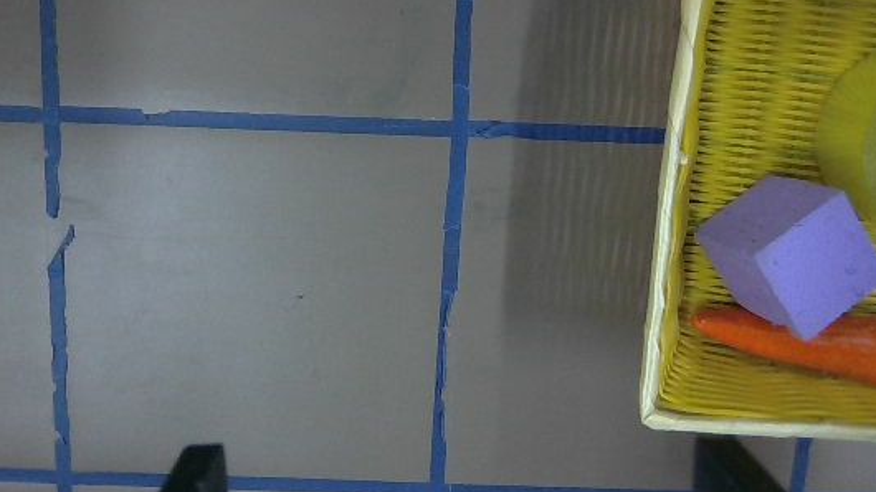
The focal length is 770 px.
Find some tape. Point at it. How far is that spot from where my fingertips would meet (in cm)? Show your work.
Where the fingertips would meet: at (454, 456), depth ≈ 16.0 cm
Tape: at (866, 106), depth ≈ 41.6 cm
Ahead = object depth − fingertip depth = 41.6 − 16.0 = 25.6 cm
Right of the fingertips ≈ 24.2 cm
Down from the fingertips ≈ -9.8 cm
Distance = √(ahead² + right² + down²) = √(25.6² + 24.2² + (-9.8)²) = 36.6 cm
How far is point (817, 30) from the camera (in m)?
0.448
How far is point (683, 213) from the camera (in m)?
0.435
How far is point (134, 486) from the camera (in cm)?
50.5
